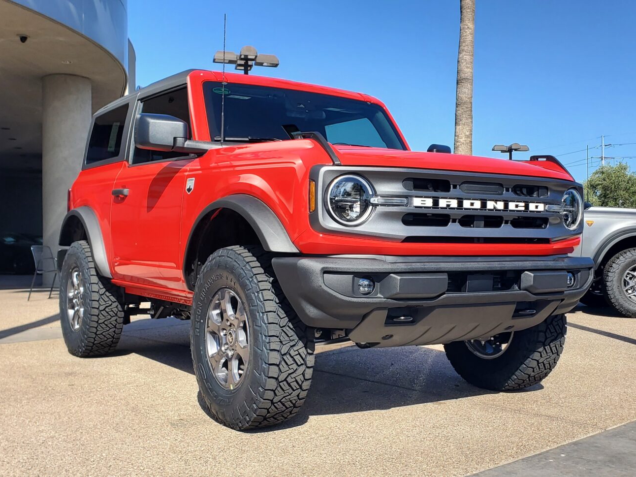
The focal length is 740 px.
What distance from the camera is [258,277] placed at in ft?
11.9

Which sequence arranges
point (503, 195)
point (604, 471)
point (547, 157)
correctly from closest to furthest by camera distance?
point (604, 471) → point (503, 195) → point (547, 157)

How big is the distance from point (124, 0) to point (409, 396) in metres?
15.4

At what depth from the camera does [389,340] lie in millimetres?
3665

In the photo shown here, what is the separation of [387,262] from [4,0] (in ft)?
37.5

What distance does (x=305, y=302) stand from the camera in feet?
11.1

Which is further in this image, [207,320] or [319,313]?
[207,320]

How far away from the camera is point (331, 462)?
3.28 m

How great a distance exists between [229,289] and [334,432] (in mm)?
918

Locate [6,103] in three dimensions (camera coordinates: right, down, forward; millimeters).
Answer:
(-8612, -3740, 21009)

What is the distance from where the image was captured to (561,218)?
409 centimetres

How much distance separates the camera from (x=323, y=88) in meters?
5.31

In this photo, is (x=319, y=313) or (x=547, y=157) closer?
(x=319, y=313)

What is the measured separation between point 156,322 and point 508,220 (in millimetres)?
6336

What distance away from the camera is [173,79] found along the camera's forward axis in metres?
5.18

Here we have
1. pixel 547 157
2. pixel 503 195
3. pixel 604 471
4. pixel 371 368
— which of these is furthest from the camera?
pixel 371 368

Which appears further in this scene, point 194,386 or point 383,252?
point 194,386

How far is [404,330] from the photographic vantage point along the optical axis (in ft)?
11.7

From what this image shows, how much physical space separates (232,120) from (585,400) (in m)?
2.81

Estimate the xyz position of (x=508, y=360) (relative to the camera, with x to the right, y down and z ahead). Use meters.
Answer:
(1.20, 0.77, 4.61)

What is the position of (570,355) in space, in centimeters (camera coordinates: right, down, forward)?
(213, 99, 614)

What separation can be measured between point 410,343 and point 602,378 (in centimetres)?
215
